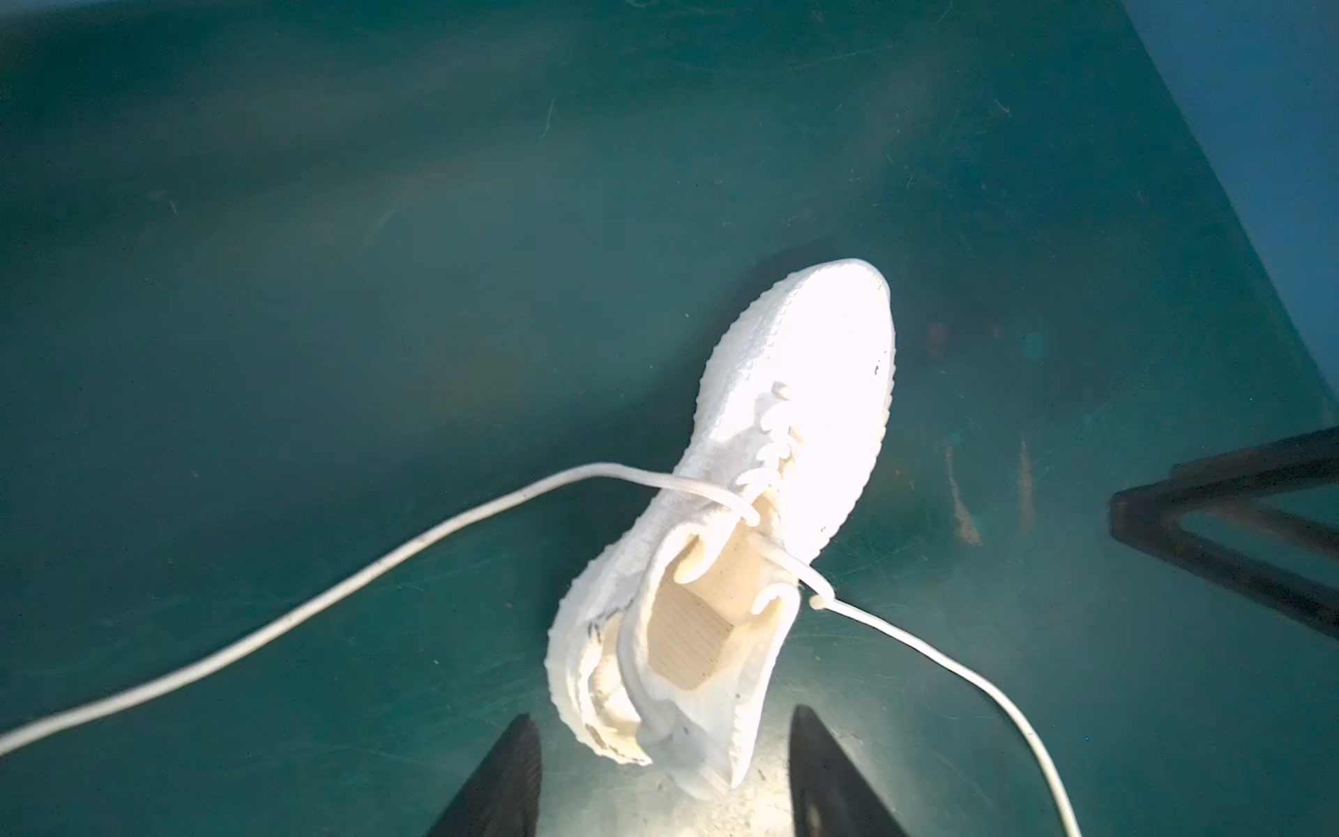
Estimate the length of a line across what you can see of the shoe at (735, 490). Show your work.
Actual size ≈ 21.8 cm
Opposite edges: (622, 762), (830, 263)
Size in pixels = √((830 − 622)² + (762 − 263)²) = 541 px
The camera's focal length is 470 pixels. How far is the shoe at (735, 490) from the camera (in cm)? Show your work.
Depth = focal length × actual size / size in pixels = 470 × 21.8 / 541 = 18.9 cm
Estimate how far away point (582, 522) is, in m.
0.216
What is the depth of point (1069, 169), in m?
0.317
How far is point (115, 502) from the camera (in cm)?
18.2
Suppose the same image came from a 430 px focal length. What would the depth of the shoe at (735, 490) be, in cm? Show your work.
Depth = focal length × actual size / size in pixels = 430 × 21.8 / 541 = 17.3 cm
